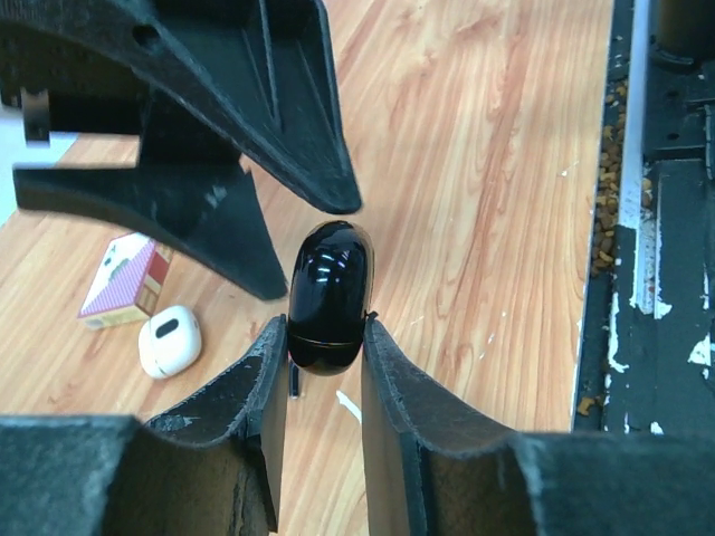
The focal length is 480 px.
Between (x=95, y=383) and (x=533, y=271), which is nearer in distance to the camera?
(x=533, y=271)

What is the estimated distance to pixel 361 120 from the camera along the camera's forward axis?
44.5 centimetres

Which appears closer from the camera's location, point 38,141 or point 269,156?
point 269,156

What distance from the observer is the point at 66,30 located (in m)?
0.134

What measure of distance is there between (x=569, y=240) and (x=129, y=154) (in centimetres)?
53.5

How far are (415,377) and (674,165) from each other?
273 mm

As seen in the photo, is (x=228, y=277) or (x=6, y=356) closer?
(x=228, y=277)

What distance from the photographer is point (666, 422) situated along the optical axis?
0.702ft

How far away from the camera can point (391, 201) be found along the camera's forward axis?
1.193 ft

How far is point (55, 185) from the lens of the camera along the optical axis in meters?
0.189

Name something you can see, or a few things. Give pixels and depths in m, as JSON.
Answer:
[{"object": "black base rail", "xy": [698, 223], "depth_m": 0.265}, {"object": "glossy black charging case", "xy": [331, 293], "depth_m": 0.129}, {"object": "white oval case", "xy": [169, 342], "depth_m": 0.327}, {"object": "small pink-roofed box", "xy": [124, 281], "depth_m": 0.395}]

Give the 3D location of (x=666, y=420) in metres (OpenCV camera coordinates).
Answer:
(0.134, 0.067, 0.215)

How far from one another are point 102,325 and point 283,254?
0.563 feet

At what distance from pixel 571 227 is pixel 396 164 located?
14.7 cm

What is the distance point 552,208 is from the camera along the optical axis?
0.306 metres

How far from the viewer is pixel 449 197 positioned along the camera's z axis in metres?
0.344

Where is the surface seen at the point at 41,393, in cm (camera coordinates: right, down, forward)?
(-26.0, 10.4, 38.0)

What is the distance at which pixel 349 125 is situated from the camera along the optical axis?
0.447 metres
